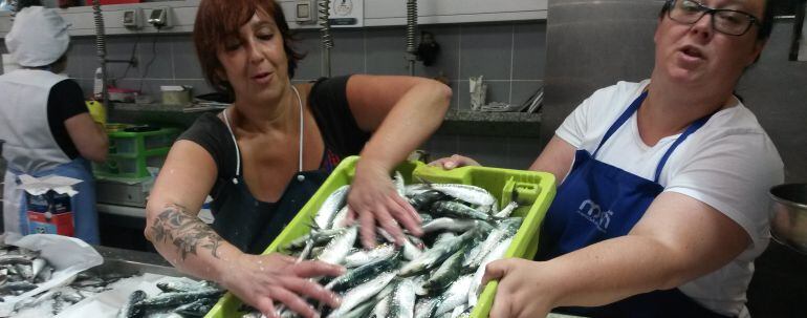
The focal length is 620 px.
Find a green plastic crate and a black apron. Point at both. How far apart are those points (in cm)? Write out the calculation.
Green plastic crate: at (130, 164), depth ≈ 243.1 cm
Black apron: at (260, 214), depth ≈ 130.1 cm
Offset across the image ≈ 77.7 cm
Depth offset = 243.1 - 130.1 = 113.0 cm
Straight-line distance = sqrt(offset across the image^2 + depth offset^2) = sqrt(77.7^2 + 113.0^2) = 137.1 cm
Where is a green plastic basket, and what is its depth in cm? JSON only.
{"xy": [135, 153], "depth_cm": 239.6}
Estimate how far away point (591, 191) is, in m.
1.25
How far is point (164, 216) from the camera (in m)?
1.11
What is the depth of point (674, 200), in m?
1.03
